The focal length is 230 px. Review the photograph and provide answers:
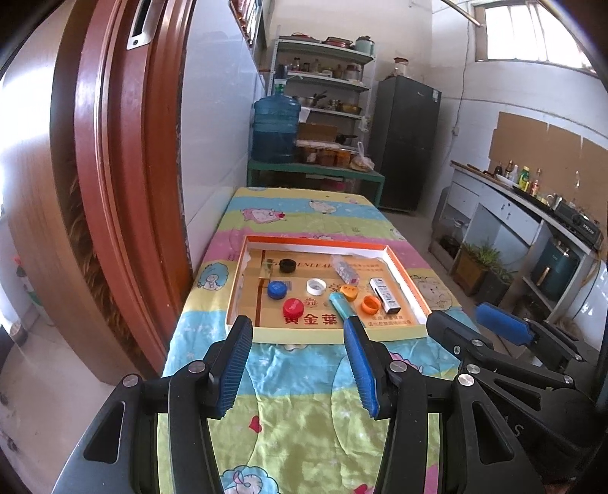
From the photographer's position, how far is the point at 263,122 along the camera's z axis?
1.122m

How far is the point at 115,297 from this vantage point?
0.327 m

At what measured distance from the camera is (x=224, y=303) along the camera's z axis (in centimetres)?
33.6

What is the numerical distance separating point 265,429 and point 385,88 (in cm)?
264.6

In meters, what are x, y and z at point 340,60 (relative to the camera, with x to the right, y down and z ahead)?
(0.443, -2.195, 1.854)

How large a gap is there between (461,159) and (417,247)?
109.9 centimetres

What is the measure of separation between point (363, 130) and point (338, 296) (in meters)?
2.226

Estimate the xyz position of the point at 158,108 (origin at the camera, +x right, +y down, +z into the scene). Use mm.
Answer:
(-172, -184, 201)

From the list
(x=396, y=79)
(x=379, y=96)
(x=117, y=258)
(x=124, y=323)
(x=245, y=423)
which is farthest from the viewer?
(x=379, y=96)

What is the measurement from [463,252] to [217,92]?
1589 mm

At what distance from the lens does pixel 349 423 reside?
20.5cm

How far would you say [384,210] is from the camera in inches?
93.64

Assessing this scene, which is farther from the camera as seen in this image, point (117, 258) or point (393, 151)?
point (393, 151)

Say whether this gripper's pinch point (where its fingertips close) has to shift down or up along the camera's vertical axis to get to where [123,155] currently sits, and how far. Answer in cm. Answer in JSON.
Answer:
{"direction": "up", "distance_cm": 16.3}

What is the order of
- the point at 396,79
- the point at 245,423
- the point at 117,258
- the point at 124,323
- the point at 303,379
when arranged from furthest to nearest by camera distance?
1. the point at 396,79
2. the point at 124,323
3. the point at 117,258
4. the point at 303,379
5. the point at 245,423

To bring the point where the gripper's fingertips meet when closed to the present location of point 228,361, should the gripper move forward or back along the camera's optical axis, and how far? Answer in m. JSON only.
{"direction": "back", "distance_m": 0.048}

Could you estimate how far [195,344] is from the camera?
268 mm

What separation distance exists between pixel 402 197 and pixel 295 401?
99.19 inches

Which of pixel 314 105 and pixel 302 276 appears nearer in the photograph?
pixel 302 276

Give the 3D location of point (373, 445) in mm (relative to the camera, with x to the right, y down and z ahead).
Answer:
(77, 196, 181)

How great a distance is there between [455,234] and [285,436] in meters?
1.812

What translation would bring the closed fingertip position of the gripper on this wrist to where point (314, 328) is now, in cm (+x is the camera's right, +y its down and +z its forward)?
(2.0, 6.1, 18.7)

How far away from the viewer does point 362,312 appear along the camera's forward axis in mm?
353

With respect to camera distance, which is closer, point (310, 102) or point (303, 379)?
point (303, 379)

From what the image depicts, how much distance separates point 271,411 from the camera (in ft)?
0.691

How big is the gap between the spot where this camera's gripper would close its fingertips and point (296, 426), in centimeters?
15.4

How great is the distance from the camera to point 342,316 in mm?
334
